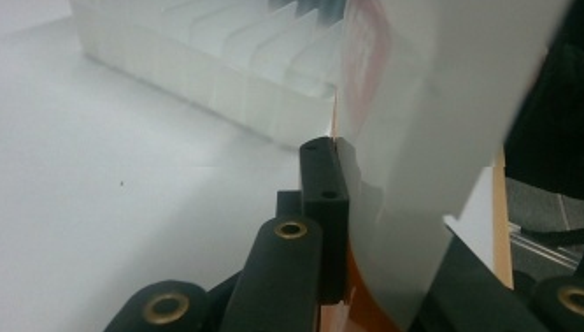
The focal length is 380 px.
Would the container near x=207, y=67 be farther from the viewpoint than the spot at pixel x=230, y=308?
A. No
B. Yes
B

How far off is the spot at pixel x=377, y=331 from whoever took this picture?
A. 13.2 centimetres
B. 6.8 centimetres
B

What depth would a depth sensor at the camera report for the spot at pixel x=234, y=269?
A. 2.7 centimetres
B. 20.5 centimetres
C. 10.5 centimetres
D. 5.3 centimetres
B

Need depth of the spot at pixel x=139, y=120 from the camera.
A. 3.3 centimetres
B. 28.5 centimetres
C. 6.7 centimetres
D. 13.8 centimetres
B

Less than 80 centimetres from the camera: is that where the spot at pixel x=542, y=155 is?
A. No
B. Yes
B

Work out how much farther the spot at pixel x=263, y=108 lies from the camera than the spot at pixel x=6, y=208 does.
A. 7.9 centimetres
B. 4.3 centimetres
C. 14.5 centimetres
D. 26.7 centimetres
A

